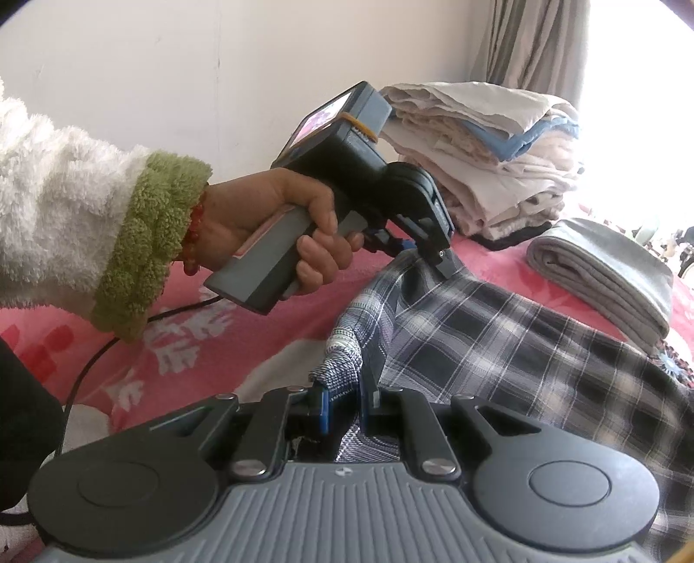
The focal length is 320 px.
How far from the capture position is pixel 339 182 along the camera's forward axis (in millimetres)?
217

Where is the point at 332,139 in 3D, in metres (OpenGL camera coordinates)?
(-0.010, 0.102, -0.190)

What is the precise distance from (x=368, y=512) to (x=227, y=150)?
3.956 feet

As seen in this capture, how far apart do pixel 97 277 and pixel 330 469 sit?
0.182 metres

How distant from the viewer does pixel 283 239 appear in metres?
0.203

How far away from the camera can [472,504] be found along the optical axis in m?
0.046

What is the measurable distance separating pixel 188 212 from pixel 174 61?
3.223 feet

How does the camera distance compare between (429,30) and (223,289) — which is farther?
(429,30)

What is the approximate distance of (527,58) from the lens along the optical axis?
108.7 centimetres

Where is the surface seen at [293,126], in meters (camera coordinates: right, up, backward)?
(-0.209, 0.665, -1.112)

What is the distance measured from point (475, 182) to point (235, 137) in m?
0.940

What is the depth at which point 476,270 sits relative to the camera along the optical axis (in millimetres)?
380

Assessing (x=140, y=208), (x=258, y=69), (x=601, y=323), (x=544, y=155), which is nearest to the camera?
(x=140, y=208)

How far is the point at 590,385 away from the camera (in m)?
0.209

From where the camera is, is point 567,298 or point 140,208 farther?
point 567,298

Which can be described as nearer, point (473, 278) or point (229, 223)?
point (229, 223)

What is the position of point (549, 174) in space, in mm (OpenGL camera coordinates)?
(332, 204, -428)

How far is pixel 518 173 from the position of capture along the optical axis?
1.285 feet

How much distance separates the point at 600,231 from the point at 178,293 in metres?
0.637

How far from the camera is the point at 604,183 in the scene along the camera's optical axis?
155.6 centimetres

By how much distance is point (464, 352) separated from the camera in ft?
0.810

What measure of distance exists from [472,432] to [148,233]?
0.188 metres

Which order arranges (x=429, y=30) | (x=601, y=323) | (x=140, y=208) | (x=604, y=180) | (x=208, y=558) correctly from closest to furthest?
(x=208, y=558) < (x=140, y=208) < (x=601, y=323) < (x=429, y=30) < (x=604, y=180)
